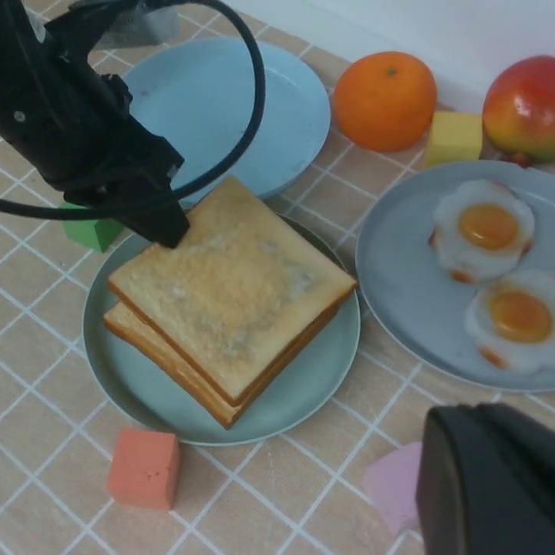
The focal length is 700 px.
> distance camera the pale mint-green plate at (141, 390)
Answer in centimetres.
47.2cm
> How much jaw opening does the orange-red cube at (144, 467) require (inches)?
1.6in
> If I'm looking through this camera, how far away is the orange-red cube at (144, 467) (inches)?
16.1in
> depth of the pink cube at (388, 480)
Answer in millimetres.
392mm
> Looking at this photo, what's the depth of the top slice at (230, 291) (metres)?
0.456m
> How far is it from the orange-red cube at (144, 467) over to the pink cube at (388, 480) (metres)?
0.138m
